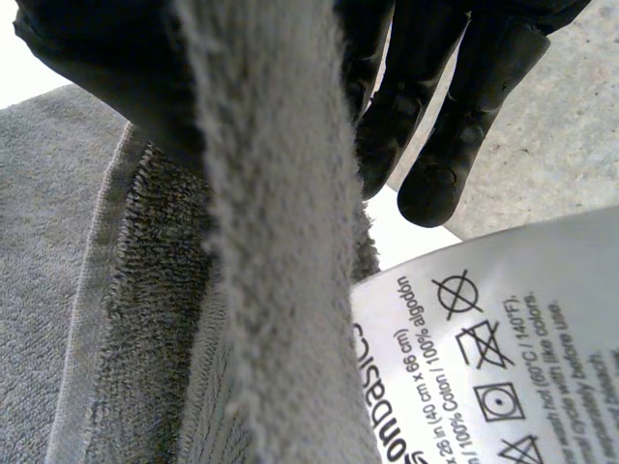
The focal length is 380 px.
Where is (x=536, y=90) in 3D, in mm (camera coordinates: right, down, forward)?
(327, -197, 536)

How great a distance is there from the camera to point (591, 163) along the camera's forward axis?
0.51 meters

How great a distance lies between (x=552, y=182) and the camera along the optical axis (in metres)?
0.54

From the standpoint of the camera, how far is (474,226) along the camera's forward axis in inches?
24.34

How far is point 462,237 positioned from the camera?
0.63m

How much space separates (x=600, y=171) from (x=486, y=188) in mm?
145

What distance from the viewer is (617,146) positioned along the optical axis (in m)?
0.49

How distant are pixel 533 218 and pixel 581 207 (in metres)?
0.06

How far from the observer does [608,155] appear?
49.7cm

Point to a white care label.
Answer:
(484, 367)

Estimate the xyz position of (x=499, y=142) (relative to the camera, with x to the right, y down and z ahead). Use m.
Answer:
(0.294, -0.131, 0.576)

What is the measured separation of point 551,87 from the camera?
0.52 meters

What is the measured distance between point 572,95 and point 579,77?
2.2cm

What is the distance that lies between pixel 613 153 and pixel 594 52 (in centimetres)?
13.3

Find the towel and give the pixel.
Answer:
[281,243]

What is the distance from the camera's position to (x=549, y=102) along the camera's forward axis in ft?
1.74
